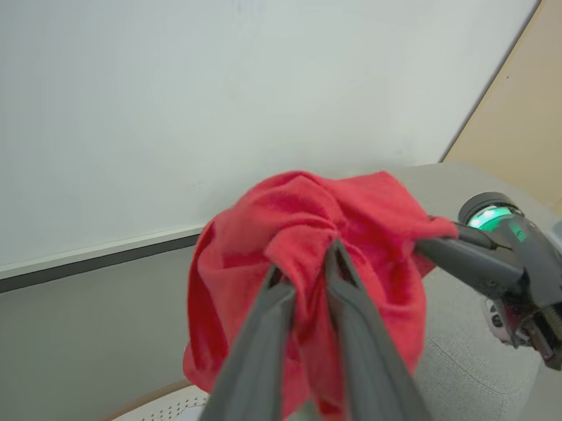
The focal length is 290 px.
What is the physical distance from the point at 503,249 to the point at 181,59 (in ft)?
1.955

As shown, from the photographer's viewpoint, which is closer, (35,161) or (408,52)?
(35,161)

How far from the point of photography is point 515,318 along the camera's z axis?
145mm

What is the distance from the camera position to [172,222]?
2.520 ft

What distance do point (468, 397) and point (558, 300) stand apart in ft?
1.088

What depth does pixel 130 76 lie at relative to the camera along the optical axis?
0.528 metres

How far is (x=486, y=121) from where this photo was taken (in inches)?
50.72

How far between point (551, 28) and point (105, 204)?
1.655m

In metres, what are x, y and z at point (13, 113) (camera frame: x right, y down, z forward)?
(-0.419, -0.153, 0.468)

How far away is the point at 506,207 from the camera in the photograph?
0.617 ft

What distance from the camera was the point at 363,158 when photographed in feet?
3.594

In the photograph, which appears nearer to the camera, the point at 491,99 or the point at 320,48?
the point at 320,48

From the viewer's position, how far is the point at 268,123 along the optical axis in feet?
2.466

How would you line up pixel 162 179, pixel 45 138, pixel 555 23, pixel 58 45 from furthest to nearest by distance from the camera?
pixel 555 23, pixel 162 179, pixel 45 138, pixel 58 45

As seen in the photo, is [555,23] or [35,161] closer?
[35,161]

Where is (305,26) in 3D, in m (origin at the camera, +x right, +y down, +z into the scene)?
(0.056, -0.414, 0.647)

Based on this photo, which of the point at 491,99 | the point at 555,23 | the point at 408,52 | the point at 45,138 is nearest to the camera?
the point at 45,138

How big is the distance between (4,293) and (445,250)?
83.6cm

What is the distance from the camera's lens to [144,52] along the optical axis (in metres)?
0.519

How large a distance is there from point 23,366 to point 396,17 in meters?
1.160

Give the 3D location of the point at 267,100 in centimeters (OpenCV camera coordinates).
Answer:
(-3.2, -26.8, 70.8)

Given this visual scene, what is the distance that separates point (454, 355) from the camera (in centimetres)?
37.7

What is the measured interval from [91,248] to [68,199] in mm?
142
